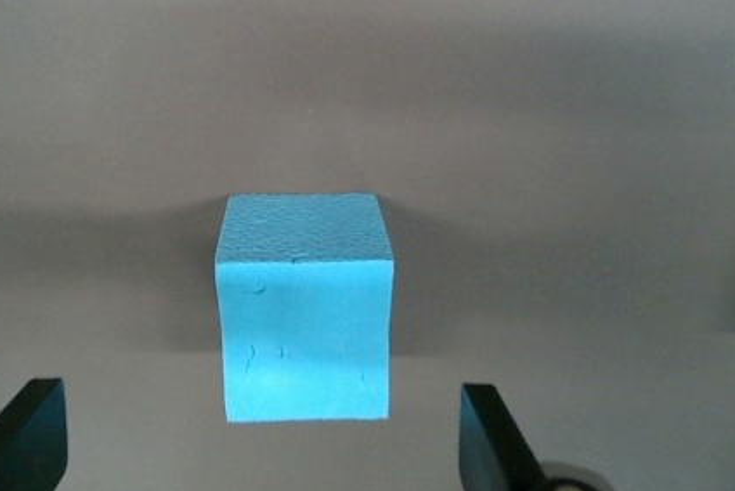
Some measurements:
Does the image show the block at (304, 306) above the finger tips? Yes.
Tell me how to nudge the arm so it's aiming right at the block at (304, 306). Right by 0.9 cm; up by 0.3 cm.
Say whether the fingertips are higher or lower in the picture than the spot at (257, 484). Higher.
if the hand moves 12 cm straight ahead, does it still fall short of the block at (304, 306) No.
